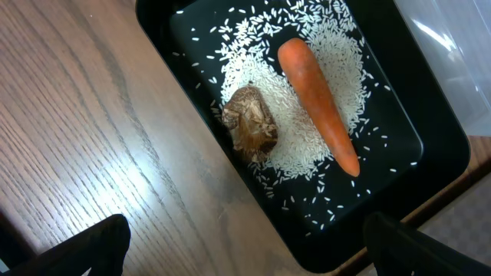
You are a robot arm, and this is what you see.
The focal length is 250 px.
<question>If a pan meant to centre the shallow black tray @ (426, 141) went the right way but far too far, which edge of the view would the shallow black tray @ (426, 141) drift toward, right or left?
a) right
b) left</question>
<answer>b)</answer>
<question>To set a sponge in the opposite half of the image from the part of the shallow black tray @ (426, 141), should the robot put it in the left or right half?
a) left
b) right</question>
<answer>a)</answer>
